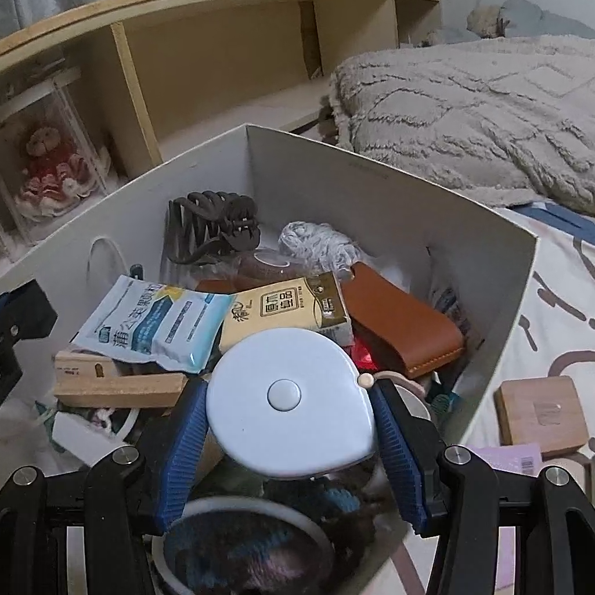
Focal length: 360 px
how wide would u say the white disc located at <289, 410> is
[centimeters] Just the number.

4.8

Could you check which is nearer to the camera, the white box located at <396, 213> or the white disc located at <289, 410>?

white disc

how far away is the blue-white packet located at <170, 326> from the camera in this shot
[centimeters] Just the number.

20.5

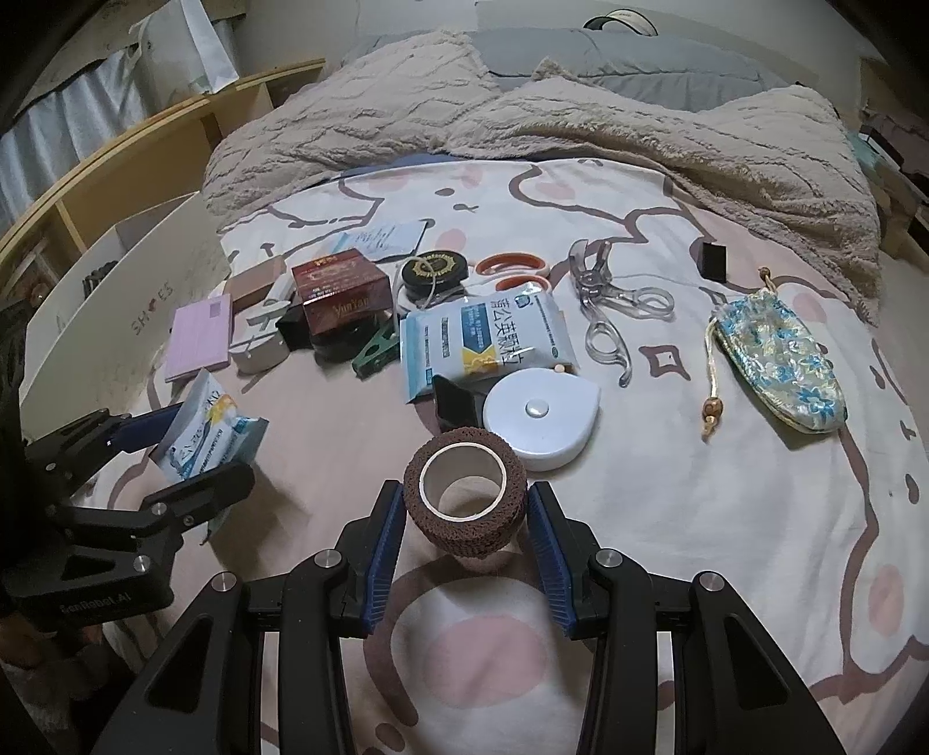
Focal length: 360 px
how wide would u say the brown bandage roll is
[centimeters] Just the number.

3.9

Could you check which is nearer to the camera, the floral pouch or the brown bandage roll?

brown bandage roll

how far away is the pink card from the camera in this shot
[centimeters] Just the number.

25.7

